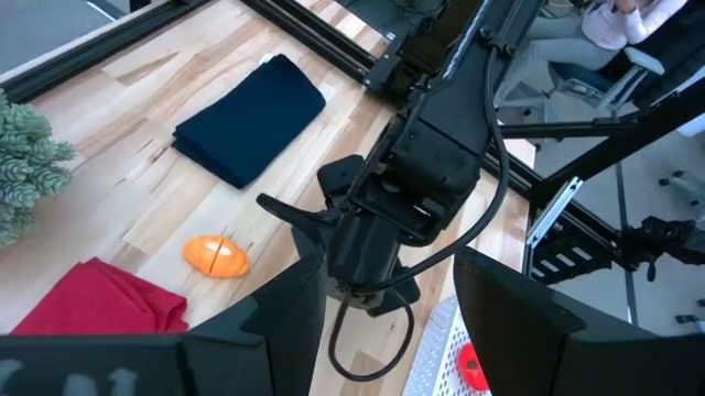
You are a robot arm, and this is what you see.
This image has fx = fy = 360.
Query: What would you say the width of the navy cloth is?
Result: To grasp the navy cloth, the gripper must open about 4.6 inches.
